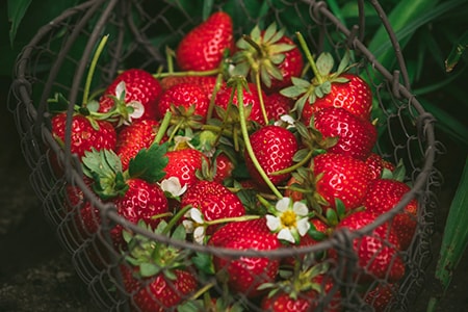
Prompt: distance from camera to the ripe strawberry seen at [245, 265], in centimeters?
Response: 55.4 cm.

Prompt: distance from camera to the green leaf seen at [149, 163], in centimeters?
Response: 60.2 cm.

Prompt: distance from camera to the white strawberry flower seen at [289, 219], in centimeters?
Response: 57.1 cm.

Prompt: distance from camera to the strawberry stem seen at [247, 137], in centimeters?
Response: 60.3 cm.

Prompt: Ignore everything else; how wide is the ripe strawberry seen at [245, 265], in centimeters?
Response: 3.6 cm.

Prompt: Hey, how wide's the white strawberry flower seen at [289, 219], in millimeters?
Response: 22 mm.

